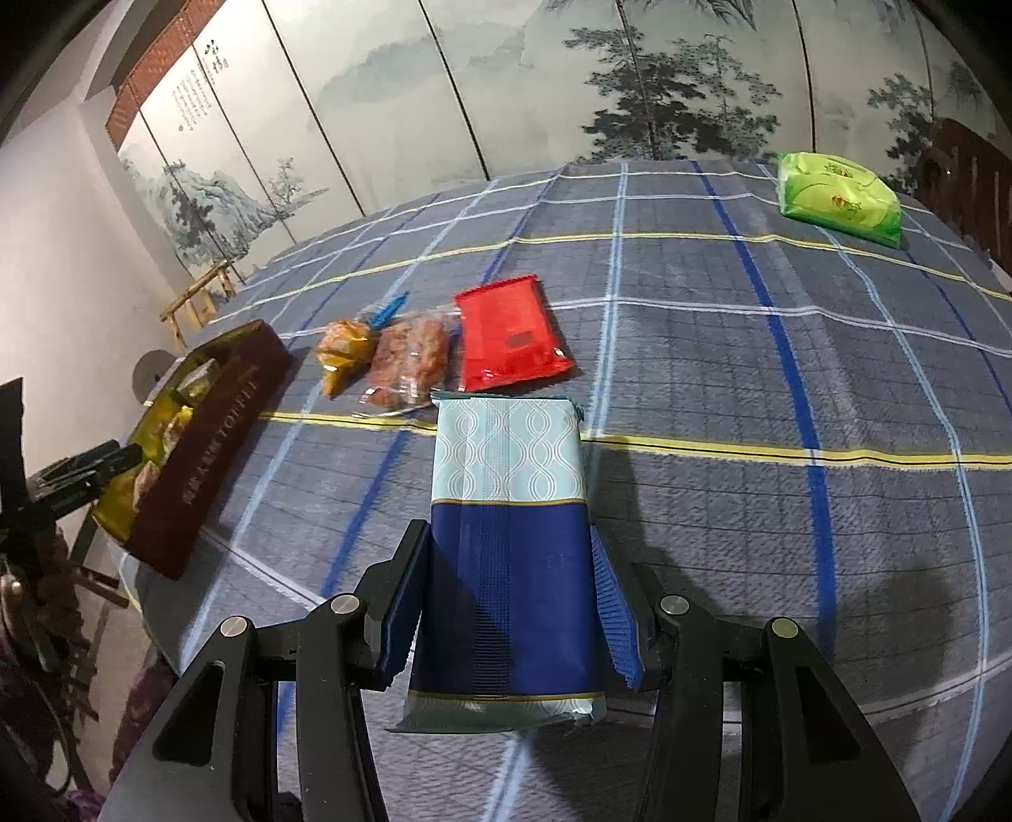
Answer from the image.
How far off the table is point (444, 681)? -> 43 mm
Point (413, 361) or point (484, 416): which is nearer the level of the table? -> Point (413, 361)
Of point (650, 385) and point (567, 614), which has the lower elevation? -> Point (650, 385)
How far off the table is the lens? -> 142 mm
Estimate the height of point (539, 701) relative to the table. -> 37 mm
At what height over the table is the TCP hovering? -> 25 mm
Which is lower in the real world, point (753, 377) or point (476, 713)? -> Point (753, 377)
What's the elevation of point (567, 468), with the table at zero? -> 36 mm
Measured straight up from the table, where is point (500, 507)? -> 41 mm
